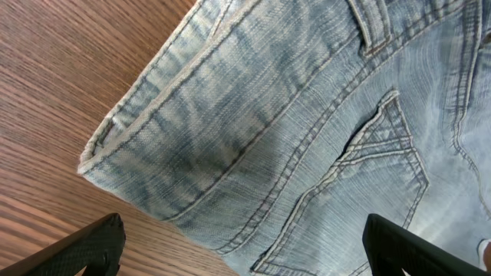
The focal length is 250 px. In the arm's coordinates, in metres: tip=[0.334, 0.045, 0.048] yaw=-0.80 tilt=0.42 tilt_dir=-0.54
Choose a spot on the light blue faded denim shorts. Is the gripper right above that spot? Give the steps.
Light blue faded denim shorts: pixel (297, 122)
Going straight down, the gripper lands at: (204, 163)
Gap right in the image ≈ 0.063 m
Gap up in the image ≈ 0.019 m
Image right, in the arm's axes = (cos(yaw), sin(yaw)) = (cos(-0.80), sin(-0.80)) = (0.697, -0.717)
Image up, in the arm's axes = (-sin(yaw), cos(yaw)) = (0.717, 0.697)
Move = gap right × image right + gap up × image up = 0.063 × (0.697, -0.717) + 0.019 × (0.717, 0.697) = (0.058, -0.032) m
New position = tip + move = (0.334, 0.045) + (0.058, -0.032) = (0.392, 0.013) m
Distance to move = √(0.058² + (-0.032)²) = 0.066 m
Lined up (within 0.02 m)? 0.066 ≥ 0.02, so no
